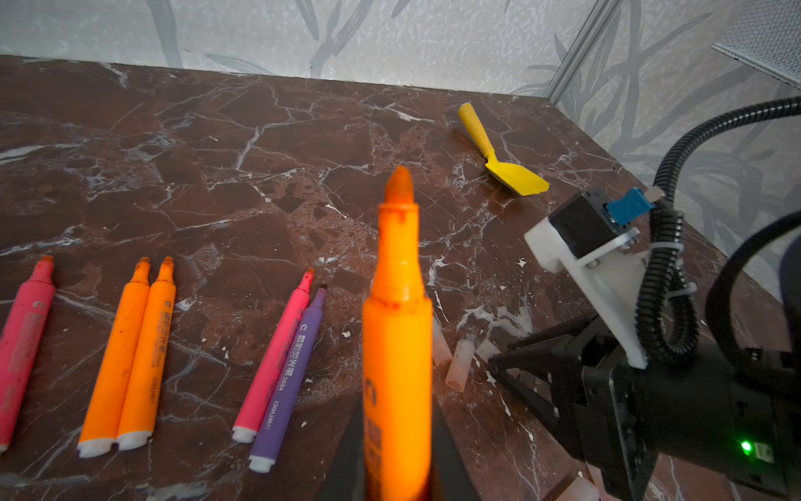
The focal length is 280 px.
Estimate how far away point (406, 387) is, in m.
0.056
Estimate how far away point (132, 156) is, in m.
0.283
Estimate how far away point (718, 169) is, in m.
0.505
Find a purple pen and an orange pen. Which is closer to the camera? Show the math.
Purple pen: at (265, 449), depth ≈ 7.9 cm
Orange pen: at (396, 314), depth ≈ 5.4 cm
Comparison: 5.4 < 7.9
Closer: orange pen
